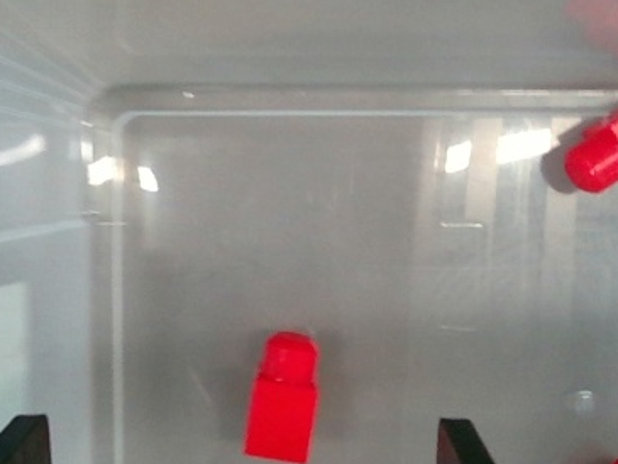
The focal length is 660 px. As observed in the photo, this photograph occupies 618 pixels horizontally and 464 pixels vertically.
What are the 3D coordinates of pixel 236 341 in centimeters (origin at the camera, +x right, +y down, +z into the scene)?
(-3.8, 5.7, 34.6)

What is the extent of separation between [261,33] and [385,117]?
105 millimetres

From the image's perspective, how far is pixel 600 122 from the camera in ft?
1.11

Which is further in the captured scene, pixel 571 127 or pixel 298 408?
pixel 571 127

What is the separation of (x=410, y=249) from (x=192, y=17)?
0.555 ft

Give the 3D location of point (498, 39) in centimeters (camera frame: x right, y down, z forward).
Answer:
(7.5, -7.6, 26.0)

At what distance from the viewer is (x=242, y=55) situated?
0.28 m

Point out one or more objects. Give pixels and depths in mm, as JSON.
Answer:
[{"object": "red block", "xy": [283, 398], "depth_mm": 312}]

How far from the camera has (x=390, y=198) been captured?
13.46 inches

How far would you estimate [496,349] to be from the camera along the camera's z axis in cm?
34.9

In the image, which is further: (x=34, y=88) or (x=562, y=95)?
(x=562, y=95)

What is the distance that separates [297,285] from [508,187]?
12.1 centimetres

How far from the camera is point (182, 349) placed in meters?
0.35

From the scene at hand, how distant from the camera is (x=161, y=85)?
335mm

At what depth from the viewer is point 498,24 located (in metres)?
0.24

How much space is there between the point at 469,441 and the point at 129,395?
24.9cm

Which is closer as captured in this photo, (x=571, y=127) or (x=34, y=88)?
(x=34, y=88)

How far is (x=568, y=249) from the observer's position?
345mm
